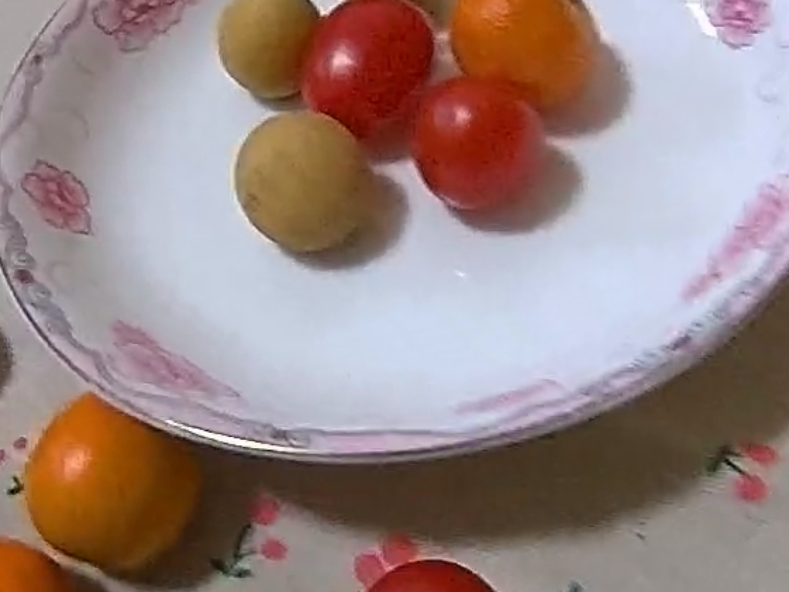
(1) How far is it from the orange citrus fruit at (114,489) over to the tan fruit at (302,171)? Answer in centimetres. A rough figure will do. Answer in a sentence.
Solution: distance from the orange citrus fruit at (114,489) to the tan fruit at (302,171) is roughly 8 centimeters
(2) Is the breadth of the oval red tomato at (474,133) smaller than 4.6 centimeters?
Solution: yes
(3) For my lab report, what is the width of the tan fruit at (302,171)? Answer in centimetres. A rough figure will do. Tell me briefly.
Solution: The tan fruit at (302,171) is approximately 3 centimeters in width.
